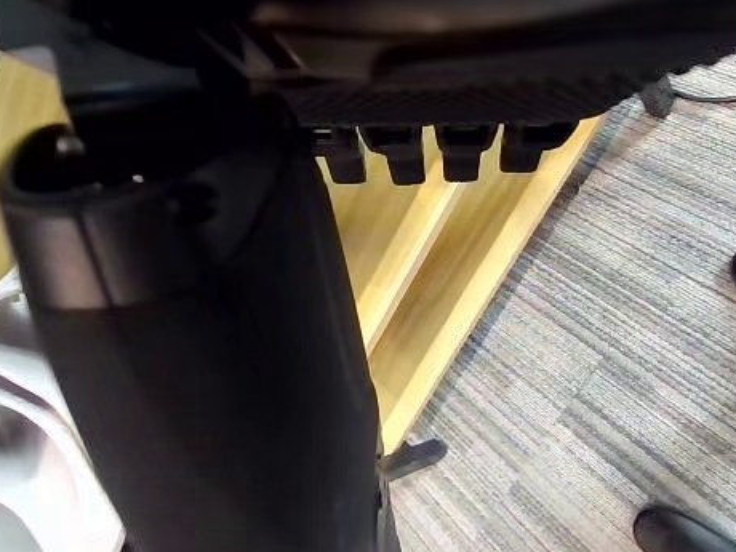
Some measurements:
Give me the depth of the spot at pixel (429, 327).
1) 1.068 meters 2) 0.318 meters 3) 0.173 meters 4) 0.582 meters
4)

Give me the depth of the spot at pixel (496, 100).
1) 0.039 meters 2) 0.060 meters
2)

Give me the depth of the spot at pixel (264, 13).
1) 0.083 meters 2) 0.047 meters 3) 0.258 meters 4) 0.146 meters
2)

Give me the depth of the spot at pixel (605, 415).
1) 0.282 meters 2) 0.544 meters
2)

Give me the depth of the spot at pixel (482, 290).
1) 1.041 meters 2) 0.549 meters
2)

